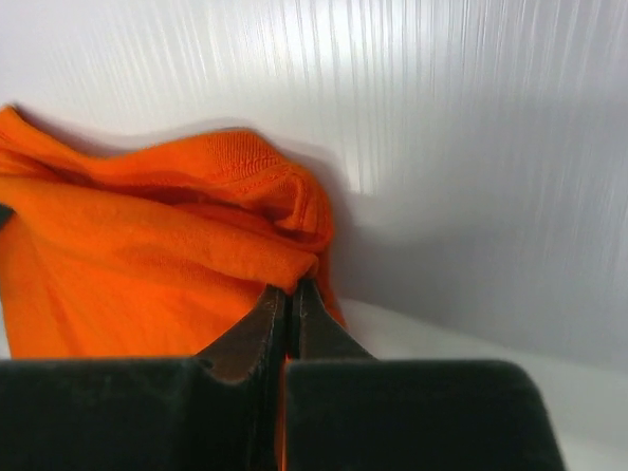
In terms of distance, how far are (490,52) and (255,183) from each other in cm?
8.2

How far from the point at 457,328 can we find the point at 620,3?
0.100 metres

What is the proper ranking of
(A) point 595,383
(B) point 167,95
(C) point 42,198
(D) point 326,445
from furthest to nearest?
(C) point 42,198 > (B) point 167,95 > (A) point 595,383 > (D) point 326,445

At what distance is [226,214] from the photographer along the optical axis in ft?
0.529

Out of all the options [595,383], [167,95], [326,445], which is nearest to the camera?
[326,445]

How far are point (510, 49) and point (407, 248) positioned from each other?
65 mm

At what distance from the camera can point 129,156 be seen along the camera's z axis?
0.169 m

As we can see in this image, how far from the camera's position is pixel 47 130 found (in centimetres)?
20.0

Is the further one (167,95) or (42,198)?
(42,198)

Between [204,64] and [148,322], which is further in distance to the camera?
[148,322]

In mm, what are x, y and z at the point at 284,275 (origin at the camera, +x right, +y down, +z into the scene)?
(-9, 13, 139)

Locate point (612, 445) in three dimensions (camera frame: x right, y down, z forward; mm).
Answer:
(98, 69, 138)

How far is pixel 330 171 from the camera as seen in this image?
13.9cm

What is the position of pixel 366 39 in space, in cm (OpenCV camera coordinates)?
(1.5, -5.4, 11.5)

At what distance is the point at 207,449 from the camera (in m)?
0.043

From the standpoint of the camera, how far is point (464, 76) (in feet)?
0.356

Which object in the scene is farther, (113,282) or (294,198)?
(113,282)

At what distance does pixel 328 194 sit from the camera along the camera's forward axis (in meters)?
0.143

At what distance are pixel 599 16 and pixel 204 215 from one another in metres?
0.135

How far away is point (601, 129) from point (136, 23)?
149mm

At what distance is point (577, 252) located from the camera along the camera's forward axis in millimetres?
116

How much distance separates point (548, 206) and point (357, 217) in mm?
56

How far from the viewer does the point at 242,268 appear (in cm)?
14.9
